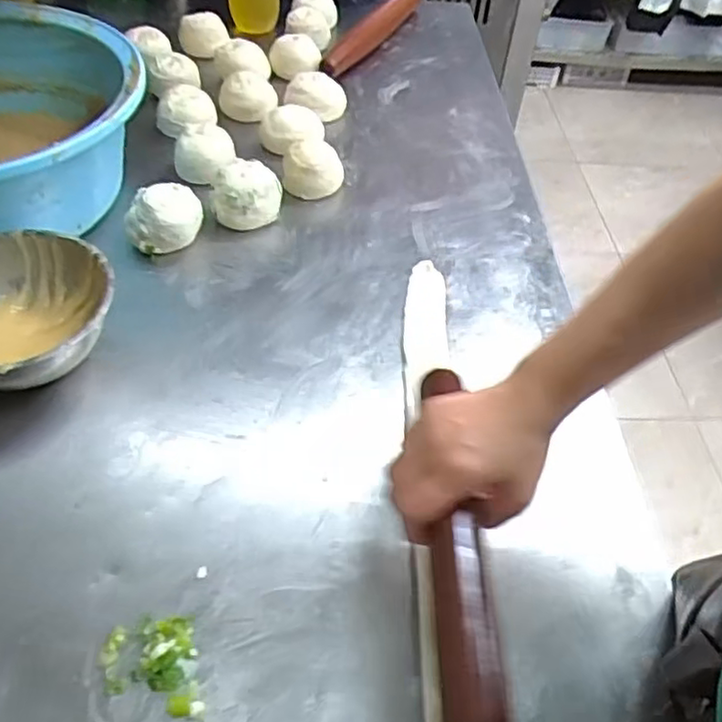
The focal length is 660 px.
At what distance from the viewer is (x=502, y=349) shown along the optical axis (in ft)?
2.220

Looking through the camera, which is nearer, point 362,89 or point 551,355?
point 551,355

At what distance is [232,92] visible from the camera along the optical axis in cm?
91.9

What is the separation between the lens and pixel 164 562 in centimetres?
48.1

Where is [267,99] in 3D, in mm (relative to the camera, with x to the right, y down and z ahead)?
(-132, -368, 935)

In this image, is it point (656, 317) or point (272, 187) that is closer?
point (656, 317)

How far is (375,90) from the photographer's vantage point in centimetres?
100.0

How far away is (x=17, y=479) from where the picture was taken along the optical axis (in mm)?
531

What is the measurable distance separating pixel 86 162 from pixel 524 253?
18.51 inches

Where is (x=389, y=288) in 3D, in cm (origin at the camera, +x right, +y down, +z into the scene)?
(3.0, -7.6, 69.3)

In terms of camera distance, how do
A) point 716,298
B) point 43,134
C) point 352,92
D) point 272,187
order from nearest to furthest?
point 716,298
point 272,187
point 43,134
point 352,92

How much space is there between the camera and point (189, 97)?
862mm

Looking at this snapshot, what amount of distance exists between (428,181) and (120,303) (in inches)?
16.32

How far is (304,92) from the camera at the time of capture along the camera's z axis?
92.0 centimetres

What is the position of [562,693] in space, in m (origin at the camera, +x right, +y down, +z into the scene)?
(0.132, 0.218, 0.436)

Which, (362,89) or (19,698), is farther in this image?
(362,89)

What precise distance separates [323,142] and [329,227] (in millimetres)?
130

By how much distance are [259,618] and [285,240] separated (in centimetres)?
43.0

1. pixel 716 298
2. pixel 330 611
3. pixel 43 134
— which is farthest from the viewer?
pixel 43 134

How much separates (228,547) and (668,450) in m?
1.439

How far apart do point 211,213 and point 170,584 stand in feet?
1.421

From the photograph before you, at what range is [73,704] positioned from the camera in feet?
1.363

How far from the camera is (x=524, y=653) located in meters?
0.450
